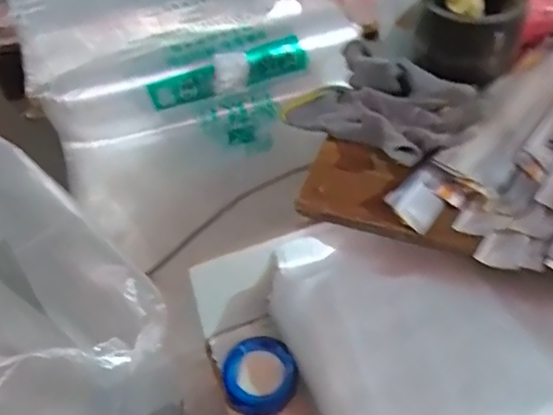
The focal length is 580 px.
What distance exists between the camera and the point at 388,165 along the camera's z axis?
52.3 cm

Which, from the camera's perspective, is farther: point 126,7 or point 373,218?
point 126,7

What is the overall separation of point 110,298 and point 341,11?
2.648 feet

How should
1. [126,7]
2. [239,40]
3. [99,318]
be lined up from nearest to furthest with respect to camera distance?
[99,318] → [239,40] → [126,7]

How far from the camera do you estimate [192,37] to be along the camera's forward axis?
38.82 inches

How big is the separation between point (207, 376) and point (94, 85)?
52.0 cm

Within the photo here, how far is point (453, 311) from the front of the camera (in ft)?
1.550

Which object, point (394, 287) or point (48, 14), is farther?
point (48, 14)

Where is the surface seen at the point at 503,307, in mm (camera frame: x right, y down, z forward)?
(185, 82, 471)

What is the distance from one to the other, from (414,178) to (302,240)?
11.5cm

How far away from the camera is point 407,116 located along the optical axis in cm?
52.7

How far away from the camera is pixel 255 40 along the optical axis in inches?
39.99

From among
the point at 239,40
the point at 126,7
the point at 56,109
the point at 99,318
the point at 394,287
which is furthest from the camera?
the point at 126,7

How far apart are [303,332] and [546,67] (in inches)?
13.59

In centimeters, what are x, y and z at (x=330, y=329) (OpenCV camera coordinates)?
(4.6, 10.4, 49.2)

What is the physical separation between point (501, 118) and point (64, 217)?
1.221 feet

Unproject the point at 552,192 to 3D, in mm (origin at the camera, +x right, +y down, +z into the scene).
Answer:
(216, -12, 452)

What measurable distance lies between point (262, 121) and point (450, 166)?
0.598 m

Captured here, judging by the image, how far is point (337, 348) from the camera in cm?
48.5

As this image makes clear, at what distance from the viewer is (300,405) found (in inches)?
22.19

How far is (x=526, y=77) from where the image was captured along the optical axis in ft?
1.802

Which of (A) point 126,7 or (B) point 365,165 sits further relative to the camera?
(A) point 126,7

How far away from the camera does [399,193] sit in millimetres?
463
